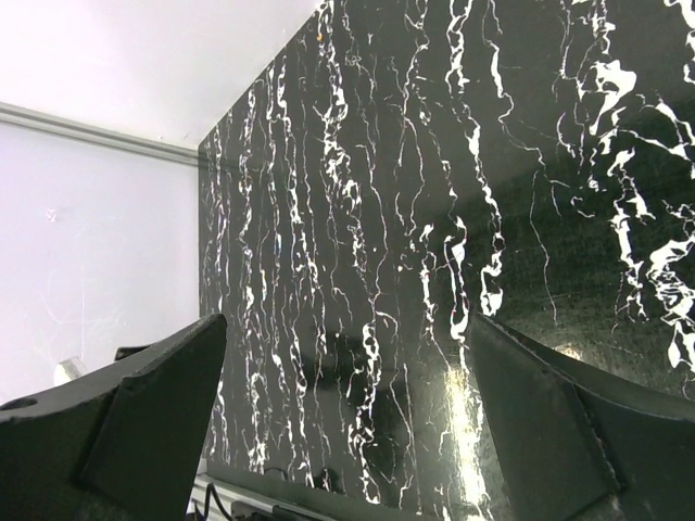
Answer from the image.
Prompt: distance from camera to pixel (307, 291)?
Response: Approximately 615 mm.

Prompt: Distance between pixel (81, 136) and pixel (424, 453) please
Response: Approximately 909 mm.

Prompt: How far does the camera sit from pixel (417, 271)?
Response: Approximately 460 mm.

Prompt: farther from camera: pixel (464, 389) or pixel (81, 136)?
Response: Pixel (81, 136).

Prompt: Is pixel (424, 453) or pixel (70, 399) the nearer one?
Response: Pixel (70, 399).

Prompt: Checking: how far is pixel (189, 199) from my camera right now?
Response: Approximately 1017 mm.

Prompt: Using depth, how far is pixel (417, 271) from pixel (70, 399)?
Response: Approximately 404 mm.

